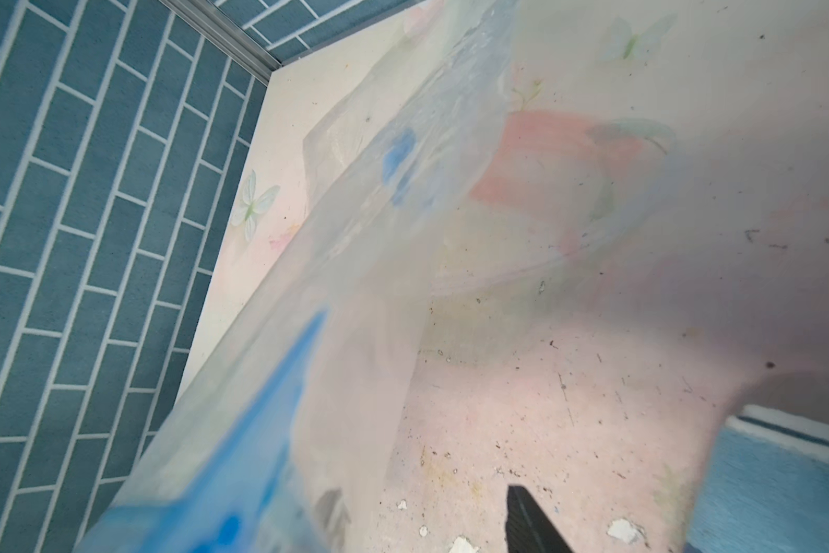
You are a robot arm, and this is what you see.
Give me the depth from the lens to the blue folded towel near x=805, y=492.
136 mm.
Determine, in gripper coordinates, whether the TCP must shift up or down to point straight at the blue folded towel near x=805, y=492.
Down.
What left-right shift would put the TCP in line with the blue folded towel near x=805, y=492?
Right by 151 mm.
